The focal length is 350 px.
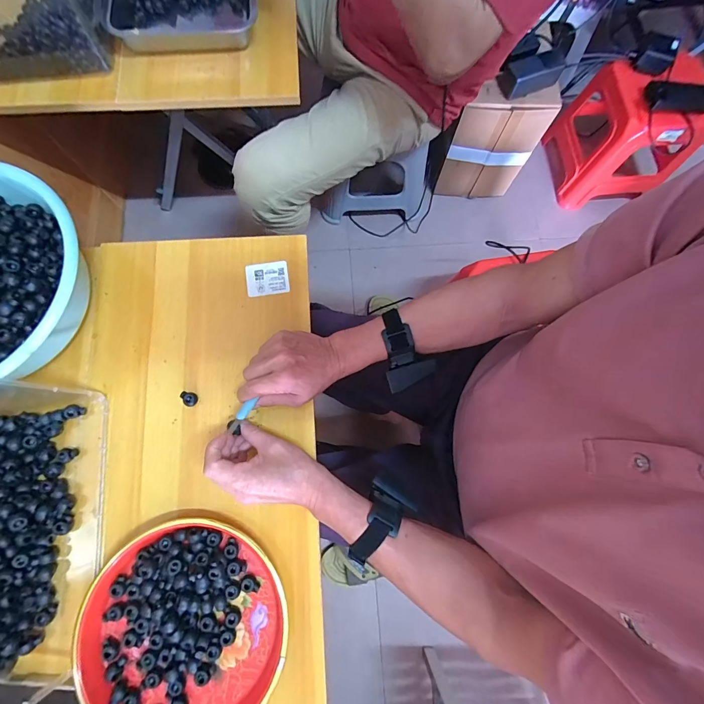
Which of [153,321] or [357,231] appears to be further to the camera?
[357,231]

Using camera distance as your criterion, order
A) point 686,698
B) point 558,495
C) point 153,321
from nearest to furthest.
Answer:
point 686,698 → point 558,495 → point 153,321

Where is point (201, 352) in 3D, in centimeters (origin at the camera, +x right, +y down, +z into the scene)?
(-20.2, 0.1, 46.6)

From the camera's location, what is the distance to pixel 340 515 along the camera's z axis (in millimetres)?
378

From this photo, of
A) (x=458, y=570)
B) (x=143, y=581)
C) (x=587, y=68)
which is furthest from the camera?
(x=587, y=68)

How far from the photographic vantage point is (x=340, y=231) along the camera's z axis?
1035 mm

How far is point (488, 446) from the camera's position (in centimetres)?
37.6

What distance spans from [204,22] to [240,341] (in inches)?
23.92

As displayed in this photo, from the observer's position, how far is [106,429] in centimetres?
44.1

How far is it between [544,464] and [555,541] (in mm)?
58

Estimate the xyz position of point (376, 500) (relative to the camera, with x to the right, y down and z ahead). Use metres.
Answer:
(0.029, 0.177, 0.413)

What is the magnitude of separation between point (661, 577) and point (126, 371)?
54.6 centimetres

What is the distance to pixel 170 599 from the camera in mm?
381

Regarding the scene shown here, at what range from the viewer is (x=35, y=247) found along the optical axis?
1.364ft

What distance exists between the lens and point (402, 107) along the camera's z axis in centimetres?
64.1

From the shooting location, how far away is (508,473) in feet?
1.091

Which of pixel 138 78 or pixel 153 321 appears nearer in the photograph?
pixel 153 321

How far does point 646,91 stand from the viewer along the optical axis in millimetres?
813

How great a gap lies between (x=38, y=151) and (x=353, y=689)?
4.674 feet

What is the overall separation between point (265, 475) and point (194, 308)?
0.258 m

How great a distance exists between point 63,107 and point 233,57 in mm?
284

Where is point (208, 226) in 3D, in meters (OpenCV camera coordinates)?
(-0.448, -0.391, 1.083)

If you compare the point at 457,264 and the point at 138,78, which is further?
the point at 457,264
